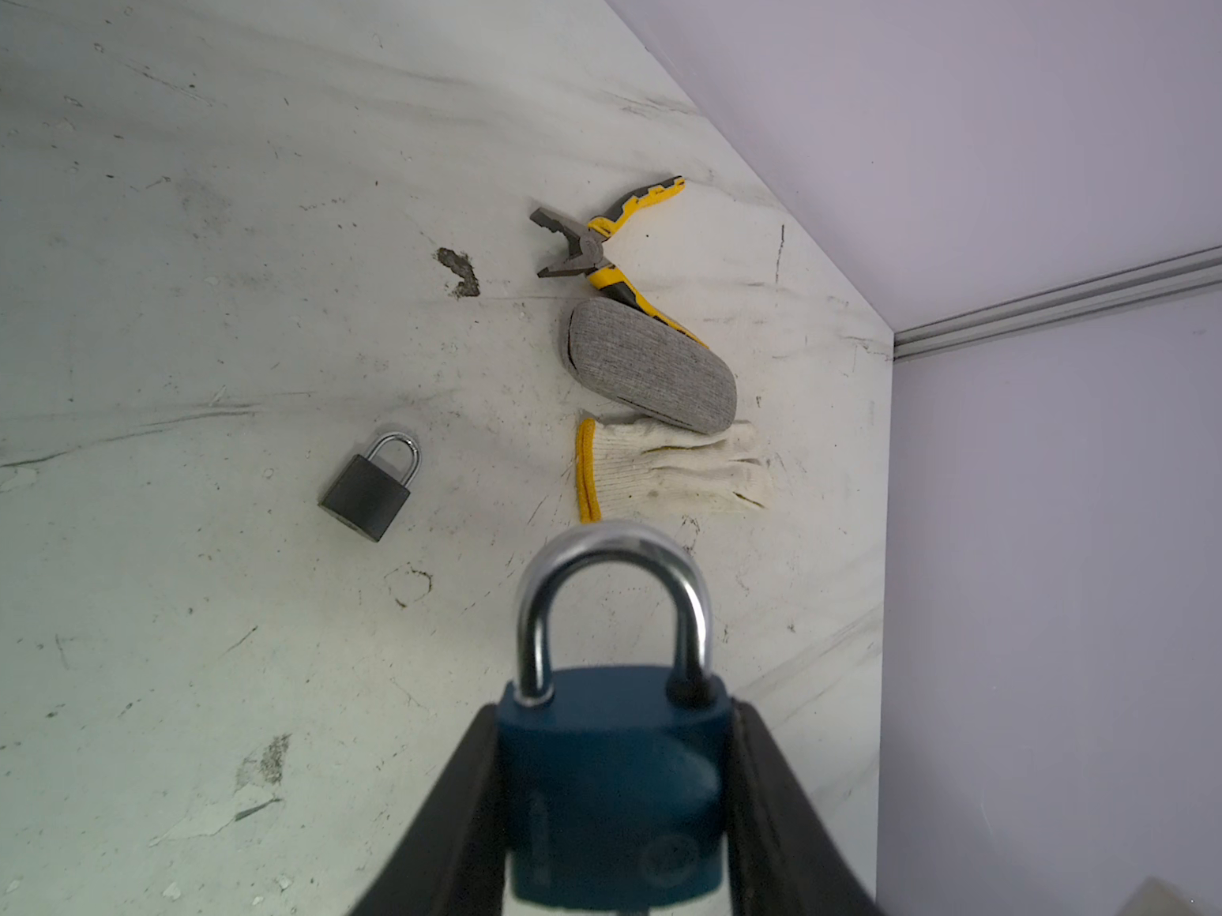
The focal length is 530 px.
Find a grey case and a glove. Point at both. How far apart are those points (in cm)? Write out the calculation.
Grey case: pixel (629, 358), depth: about 35.3 cm
Glove: pixel (651, 467), depth: about 38.3 cm
Difference in the image plane: about 7.1 cm
Depth difference = 38.3 - 35.3 = 3.0 cm
Distance = sqrt(difference in the image plane^2 + depth difference^2) = sqrt(7.1^2 + 3.0^2) = 7.7 cm
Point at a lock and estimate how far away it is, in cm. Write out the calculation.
Location: (614, 736)
Edge pixels: (497, 716), (731, 716)
Size in the image = 731 - 497 = 234 px
Physical size: about 3.6 cm
Depth = focal length * physical size / size in the image = 530 * 3.6 / 234 = 8.2 cm
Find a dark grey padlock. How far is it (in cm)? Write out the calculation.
Location: (366, 496)
Edge pixels: (347, 523), (408, 435)
Size in the image = sqrt((408 - 347)^2 + (523 - 435)^2) = 107 px
Physical size: about 5.3 cm
Depth = focal length * physical size / size in the image = 530 * 5.3 / 107 = 26.3 cm
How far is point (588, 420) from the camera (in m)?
0.36
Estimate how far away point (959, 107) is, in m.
0.48
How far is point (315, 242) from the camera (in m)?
0.27
